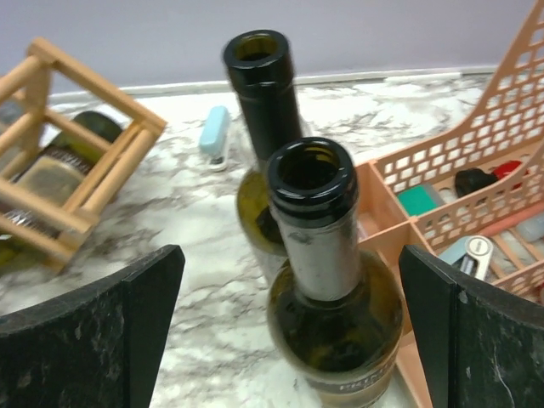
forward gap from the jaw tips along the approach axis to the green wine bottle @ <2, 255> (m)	0.119
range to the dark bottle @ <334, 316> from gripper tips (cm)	3.8
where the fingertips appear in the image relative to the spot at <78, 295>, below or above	above
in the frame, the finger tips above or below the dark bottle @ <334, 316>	above
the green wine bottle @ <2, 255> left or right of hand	left
